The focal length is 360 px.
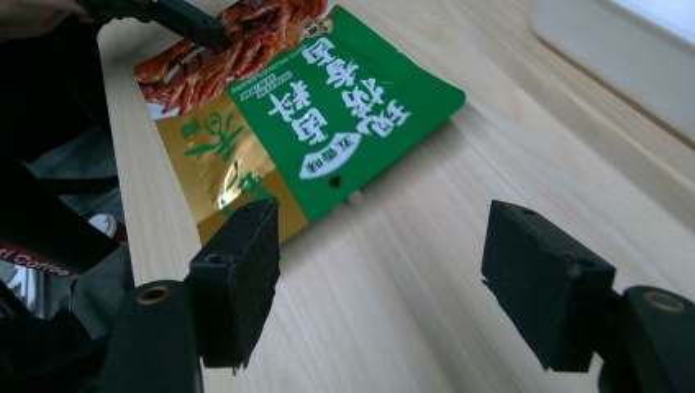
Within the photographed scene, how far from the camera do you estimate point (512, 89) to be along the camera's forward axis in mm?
197

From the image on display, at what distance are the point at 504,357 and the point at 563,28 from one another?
0.567 feet

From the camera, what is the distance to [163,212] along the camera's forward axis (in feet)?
0.753

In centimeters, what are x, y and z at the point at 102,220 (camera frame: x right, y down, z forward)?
(-66.6, 6.5, 96.4)

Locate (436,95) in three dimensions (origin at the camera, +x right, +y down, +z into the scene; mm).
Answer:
(49, -55, 195)

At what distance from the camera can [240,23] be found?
0.924 ft

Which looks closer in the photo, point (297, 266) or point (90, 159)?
point (297, 266)

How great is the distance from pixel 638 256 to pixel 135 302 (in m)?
0.179

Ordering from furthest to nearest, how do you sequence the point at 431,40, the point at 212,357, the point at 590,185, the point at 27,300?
1. the point at 27,300
2. the point at 431,40
3. the point at 590,185
4. the point at 212,357

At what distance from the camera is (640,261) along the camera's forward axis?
0.146 metres

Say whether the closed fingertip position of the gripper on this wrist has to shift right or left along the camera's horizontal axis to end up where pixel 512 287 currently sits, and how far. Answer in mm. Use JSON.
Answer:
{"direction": "right", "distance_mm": 31}

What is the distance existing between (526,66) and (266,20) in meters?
0.189

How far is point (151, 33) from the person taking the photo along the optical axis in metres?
0.328

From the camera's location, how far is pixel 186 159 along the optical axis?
9.30 inches

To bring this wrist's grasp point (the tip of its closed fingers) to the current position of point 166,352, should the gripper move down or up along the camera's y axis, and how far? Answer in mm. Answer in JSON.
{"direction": "down", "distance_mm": 16}

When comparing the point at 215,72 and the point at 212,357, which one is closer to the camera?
the point at 212,357

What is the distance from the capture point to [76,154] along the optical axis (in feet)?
4.218

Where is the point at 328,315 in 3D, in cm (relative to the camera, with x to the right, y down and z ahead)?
(-0.9, 5.8, 17.3)

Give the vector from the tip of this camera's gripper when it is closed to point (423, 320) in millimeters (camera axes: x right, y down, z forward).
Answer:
(26, 49, 47)

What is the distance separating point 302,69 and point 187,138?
0.301 feet

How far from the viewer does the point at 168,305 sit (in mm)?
62

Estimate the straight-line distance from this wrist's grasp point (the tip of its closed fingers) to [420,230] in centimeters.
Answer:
7.2

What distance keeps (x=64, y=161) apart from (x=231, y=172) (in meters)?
1.444

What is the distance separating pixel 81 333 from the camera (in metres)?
0.285

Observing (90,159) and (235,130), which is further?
(90,159)

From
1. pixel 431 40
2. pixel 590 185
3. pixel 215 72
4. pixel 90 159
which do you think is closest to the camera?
pixel 590 185

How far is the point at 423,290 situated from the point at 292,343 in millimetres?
68
